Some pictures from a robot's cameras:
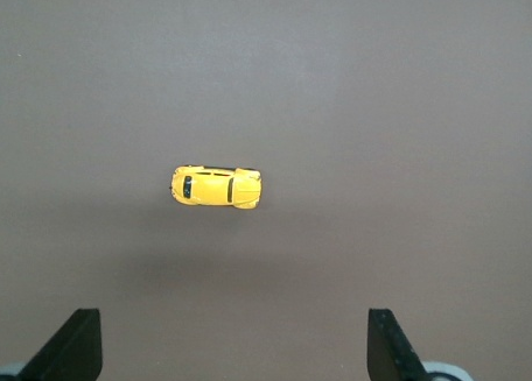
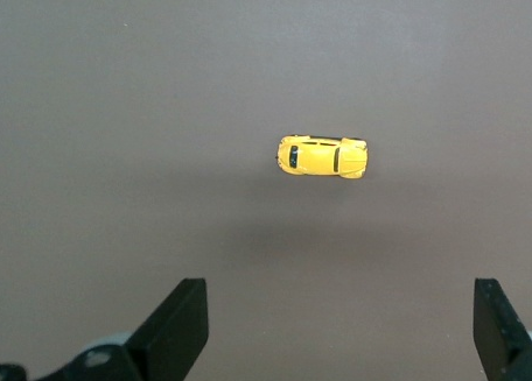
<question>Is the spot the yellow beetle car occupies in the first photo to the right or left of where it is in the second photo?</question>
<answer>left</answer>
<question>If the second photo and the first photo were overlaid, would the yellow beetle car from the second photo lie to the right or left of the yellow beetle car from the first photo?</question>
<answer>right</answer>
